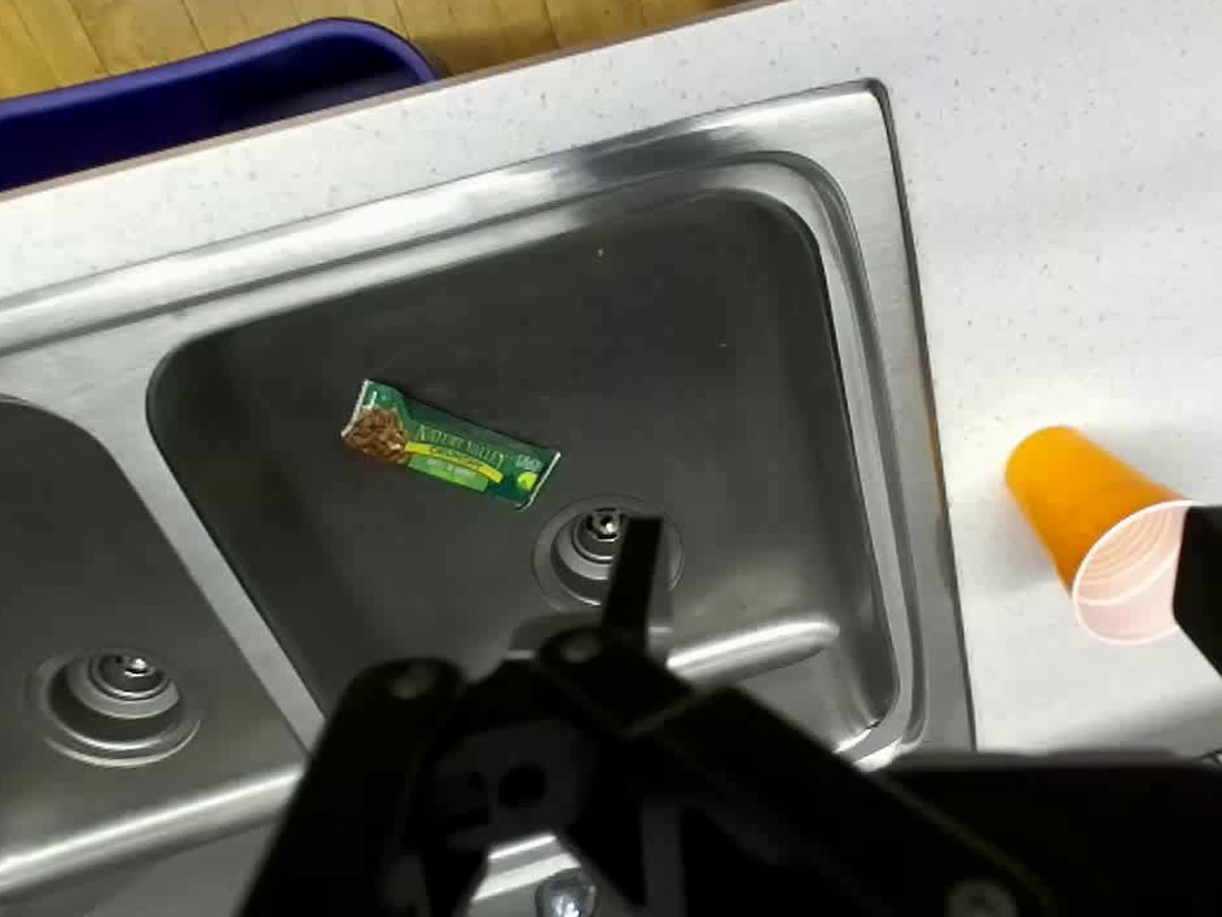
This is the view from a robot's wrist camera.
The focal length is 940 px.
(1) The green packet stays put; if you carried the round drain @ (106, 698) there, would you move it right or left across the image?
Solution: right
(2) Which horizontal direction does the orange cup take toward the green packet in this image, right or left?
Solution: left
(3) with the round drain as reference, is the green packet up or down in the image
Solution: up
